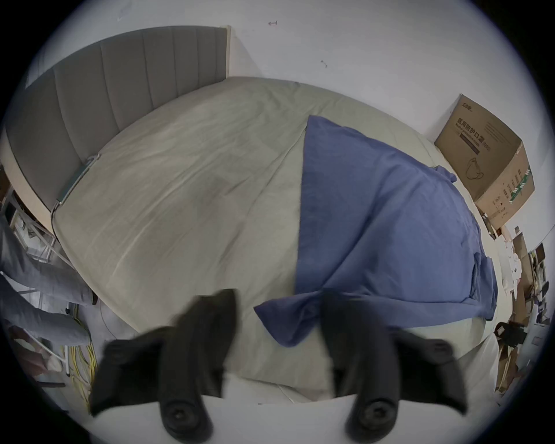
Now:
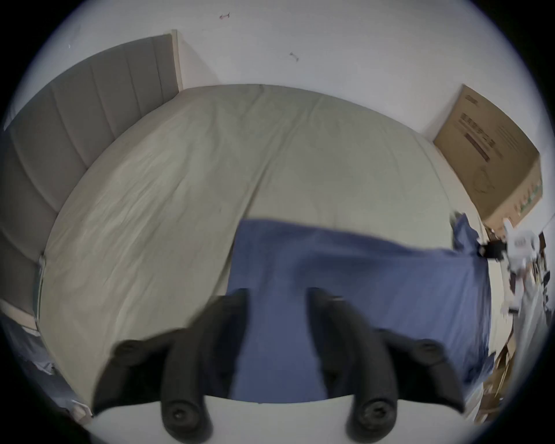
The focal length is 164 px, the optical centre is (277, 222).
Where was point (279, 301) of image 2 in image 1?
[330, 154]
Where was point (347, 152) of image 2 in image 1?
[360, 123]
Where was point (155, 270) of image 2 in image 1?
[254, 135]
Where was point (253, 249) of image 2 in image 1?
[313, 137]
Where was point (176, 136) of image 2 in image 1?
[247, 96]
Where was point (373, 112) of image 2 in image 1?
[382, 112]
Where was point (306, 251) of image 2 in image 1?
[341, 144]
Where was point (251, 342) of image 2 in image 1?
[318, 165]
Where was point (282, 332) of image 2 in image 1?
[334, 165]
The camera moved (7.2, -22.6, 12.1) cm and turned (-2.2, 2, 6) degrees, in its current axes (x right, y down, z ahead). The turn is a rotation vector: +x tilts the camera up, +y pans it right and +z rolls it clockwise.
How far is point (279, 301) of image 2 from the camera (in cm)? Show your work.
In image 1: (330, 154)
Lens distortion: too large to triangulate
Depth ≈ 15.5 cm
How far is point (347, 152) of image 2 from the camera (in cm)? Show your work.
In image 1: (360, 123)
Lens distortion: too large to triangulate
Depth ≈ 32.0 cm
